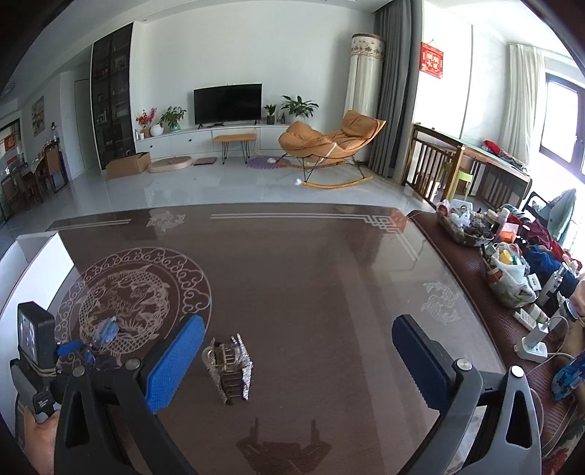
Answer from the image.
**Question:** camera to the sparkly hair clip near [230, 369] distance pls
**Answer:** About 22.2 centimetres.

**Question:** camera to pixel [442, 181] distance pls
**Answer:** About 167.3 centimetres.

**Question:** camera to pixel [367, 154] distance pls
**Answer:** About 254.4 centimetres.

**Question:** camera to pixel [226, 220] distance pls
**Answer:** About 55.0 centimetres.

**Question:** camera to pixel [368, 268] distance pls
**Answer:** About 44.5 centimetres.

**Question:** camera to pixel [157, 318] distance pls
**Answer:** About 31.3 centimetres.

